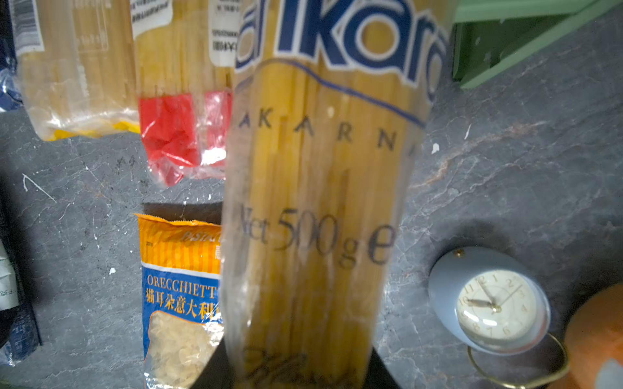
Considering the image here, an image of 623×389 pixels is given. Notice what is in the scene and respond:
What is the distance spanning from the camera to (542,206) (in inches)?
8.76

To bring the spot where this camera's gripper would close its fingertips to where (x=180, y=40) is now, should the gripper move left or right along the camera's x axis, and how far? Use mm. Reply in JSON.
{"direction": "left", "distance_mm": 55}

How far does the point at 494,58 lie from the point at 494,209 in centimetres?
14.0

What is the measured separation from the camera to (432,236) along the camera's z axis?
0.243m

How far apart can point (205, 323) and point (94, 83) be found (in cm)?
21.8

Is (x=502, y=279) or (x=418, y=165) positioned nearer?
(x=502, y=279)

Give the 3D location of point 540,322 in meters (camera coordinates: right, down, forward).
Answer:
(0.203, 0.100, 0.182)

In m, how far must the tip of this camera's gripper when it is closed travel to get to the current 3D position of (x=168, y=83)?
0.123

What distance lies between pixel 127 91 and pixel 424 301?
1.055 ft

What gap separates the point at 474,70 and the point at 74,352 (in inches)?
24.83

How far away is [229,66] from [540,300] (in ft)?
0.944

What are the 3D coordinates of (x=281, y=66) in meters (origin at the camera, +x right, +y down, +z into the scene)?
(-0.004, -0.028, 0.050)

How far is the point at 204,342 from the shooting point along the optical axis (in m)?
0.233

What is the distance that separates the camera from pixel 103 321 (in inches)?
12.96

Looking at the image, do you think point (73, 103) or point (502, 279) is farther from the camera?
point (502, 279)

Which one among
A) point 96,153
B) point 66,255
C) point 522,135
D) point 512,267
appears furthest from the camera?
point 66,255

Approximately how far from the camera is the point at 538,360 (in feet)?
0.765

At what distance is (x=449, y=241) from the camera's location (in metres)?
0.240

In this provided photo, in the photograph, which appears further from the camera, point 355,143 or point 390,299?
point 390,299

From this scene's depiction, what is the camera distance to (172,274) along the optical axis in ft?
0.829

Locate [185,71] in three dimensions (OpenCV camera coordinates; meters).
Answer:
(-0.055, -0.057, 0.106)

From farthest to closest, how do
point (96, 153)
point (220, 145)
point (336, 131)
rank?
point (96, 153), point (220, 145), point (336, 131)

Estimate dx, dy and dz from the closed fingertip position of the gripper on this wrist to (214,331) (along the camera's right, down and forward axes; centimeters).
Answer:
(-8.9, 8.6, 13.8)

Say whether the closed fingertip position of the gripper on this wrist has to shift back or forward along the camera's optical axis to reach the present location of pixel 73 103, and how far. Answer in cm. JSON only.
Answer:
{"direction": "forward", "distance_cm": 2.9}

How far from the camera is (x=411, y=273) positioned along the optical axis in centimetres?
25.0

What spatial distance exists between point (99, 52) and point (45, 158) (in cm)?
32.8

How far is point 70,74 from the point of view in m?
0.122
